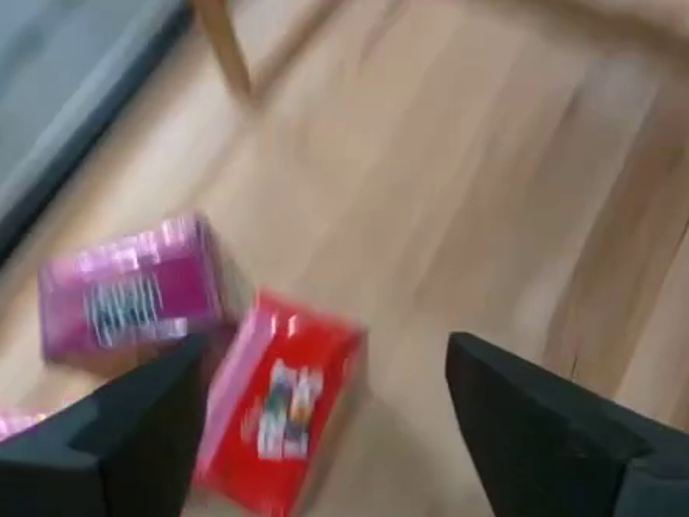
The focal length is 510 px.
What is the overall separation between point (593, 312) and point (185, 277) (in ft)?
0.73

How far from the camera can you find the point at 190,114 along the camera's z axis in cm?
36.1

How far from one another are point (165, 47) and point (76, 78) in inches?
47.03

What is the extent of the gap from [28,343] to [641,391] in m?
0.36

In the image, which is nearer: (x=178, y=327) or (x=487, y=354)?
(x=487, y=354)

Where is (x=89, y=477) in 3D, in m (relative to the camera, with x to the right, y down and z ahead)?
(-0.027, 0.023, 0.050)

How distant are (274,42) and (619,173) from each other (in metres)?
0.25

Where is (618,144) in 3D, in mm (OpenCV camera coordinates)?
(167, -70, 329)

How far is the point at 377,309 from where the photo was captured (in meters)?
0.30

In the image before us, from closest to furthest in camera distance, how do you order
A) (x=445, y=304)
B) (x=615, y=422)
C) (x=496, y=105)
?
(x=615, y=422)
(x=445, y=304)
(x=496, y=105)

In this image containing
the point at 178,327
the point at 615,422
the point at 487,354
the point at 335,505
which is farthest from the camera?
the point at 335,505

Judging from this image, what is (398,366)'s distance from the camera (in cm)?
28.5

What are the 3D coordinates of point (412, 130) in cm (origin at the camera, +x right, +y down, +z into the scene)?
(4.4, -8.5, 34.2)

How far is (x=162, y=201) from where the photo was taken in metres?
0.34

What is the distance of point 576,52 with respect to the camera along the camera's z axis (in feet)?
1.17

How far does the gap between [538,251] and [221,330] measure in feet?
0.65

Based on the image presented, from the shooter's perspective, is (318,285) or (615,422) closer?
(615,422)

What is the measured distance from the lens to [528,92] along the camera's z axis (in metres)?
0.35

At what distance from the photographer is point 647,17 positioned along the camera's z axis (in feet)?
1.19

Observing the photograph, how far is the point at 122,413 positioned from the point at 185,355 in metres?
0.02

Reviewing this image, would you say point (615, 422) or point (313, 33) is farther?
point (313, 33)

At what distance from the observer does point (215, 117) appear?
358 millimetres

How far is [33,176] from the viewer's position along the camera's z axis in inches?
13.38
